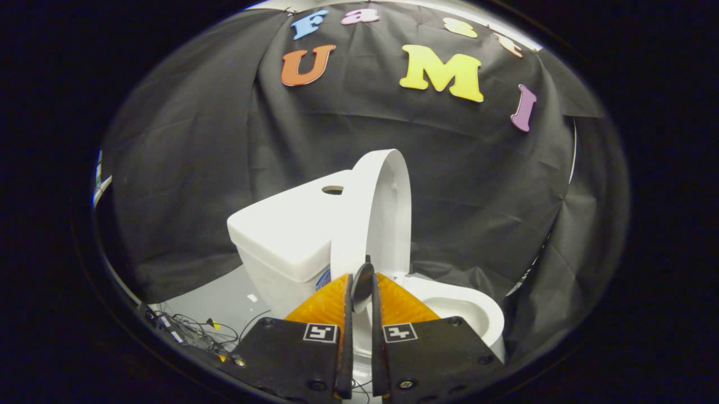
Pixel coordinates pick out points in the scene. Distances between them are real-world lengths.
What is the distance between the point at (435, 161) and the point at (297, 145), measured point to point?

about 737 mm

What is the distance between the point at (419, 244) and the point at (478, 306), measured point to point?

about 705 mm

What is the distance between the point at (500, 214) and the point at (254, 313), measured point to point?

about 1399 mm

